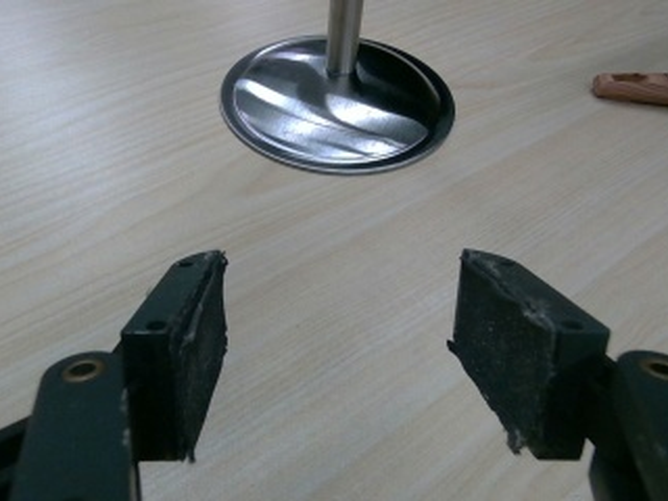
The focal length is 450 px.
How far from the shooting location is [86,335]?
17.5 centimetres

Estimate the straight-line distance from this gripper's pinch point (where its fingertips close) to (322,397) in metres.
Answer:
0.07

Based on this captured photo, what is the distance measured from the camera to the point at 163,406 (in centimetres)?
6.8

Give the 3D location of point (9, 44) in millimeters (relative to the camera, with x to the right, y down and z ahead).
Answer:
(-226, -143, 299)

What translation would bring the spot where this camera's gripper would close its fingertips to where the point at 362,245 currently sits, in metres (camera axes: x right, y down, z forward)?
(0.011, -0.010, 0.105)

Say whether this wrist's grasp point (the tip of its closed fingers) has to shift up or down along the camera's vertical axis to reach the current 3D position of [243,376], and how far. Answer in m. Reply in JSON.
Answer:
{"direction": "down", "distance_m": 0.041}

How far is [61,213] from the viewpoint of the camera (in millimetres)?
212

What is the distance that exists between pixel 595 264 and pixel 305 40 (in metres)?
0.22

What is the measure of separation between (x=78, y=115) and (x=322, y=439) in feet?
0.76

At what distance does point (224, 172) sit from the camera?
0.24 metres

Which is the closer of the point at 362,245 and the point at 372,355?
the point at 372,355

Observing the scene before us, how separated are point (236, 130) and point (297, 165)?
4.5 centimetres

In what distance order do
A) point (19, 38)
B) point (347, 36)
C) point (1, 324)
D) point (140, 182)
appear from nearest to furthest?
point (1, 324) → point (140, 182) → point (347, 36) → point (19, 38)

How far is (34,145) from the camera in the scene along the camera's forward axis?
0.788 feet

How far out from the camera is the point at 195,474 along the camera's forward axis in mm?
149

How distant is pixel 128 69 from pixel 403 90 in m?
0.18

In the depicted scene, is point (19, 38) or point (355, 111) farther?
point (19, 38)

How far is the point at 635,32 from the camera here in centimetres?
39.6

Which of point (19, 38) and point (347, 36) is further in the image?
point (19, 38)

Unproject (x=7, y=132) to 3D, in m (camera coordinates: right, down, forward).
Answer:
(-0.186, -0.067, 0.244)

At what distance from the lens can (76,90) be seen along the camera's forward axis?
0.899 feet

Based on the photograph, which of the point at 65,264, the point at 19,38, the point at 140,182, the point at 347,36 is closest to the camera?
the point at 65,264

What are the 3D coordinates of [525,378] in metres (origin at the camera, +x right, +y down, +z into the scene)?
(0.032, 0.022, 0.079)

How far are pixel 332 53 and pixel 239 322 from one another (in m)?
0.18

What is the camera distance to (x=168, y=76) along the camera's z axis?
0.29 m

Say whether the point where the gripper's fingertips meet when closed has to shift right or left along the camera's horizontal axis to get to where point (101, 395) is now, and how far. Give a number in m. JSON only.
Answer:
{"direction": "left", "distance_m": 0.034}

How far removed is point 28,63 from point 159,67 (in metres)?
0.09
